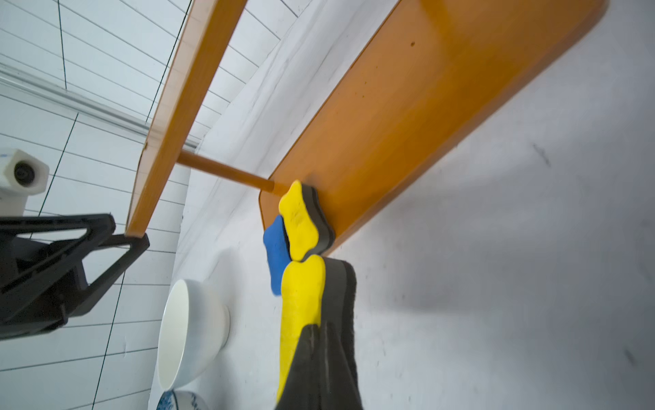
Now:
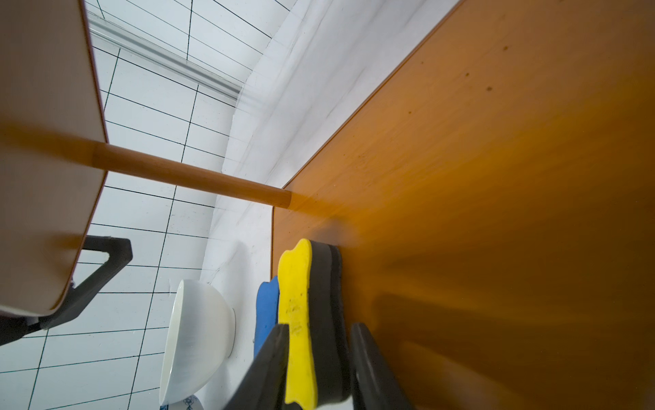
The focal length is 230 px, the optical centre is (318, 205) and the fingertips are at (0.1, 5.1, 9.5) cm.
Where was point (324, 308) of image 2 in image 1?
[313, 208]
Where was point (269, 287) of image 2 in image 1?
[273, 226]
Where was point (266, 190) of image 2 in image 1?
[259, 179]
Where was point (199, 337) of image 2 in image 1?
[201, 325]
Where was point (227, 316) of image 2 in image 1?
[222, 309]
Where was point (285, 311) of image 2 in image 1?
[291, 223]
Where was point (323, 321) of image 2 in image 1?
[314, 213]
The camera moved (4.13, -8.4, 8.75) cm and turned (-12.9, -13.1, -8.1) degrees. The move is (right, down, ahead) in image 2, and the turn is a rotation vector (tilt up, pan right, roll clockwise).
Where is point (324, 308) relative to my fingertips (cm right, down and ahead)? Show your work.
Same point in image 1: (313, 208)
Lens distortion: small
Corrected for the turn = (313, 208) rotated by (12.9, 13.1, 8.1) degrees = (370, 158)
Disparity in y = 158 − 308 = -150 px
Pixels from centre = 158 − 205 = -47 px
Depth = (focal length × move down − pixels from centre × move ahead) / disparity = (230 × (-8.4) − (-47) × 8.75) / (-150) = (-1932 − (-411.25)) / (-150) = -1520.75 / (-150) = 10.1 cm
Right of the camera ≈ 0.3 cm
Down from the camera ≈ 4.2 cm
From the fingertips = (right, down, depth) − fingertips = (0.3, 4.2, 10.1) − (0.1, 5.1, 9.5) = (0.2, -0.9, 0.6) cm
Between the fingers? maybe
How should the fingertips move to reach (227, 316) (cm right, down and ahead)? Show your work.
Same point in image 1: (222, 309)
Lens distortion: small
Corrected for the turn = (222, 309) rotated by (12.9, 13.1, 8.1) degrees = (275, 238)
Disparity in y = 238 − 316 = -78 px
Pixels from centre = 238 − 205 = 33 px
Depth = (focal length × move down − pixels from centre × move ahead) / disparity = (230 × (-8.4) − 33 × 8.75) / (-78) = (-1932 − 288.75) / (-78) = -2220.75 / (-78) = 28.5 cm
Right of the camera ≈ -11.4 cm
Down from the camera ≈ 12.8 cm
From the fingertips = (right, down, depth) − fingertips = (-11.4, 12.8, 28.5) − (0.1, 5.1, 9.5) = (-11.5, 7.7, 19.0) cm
Between the fingers? no
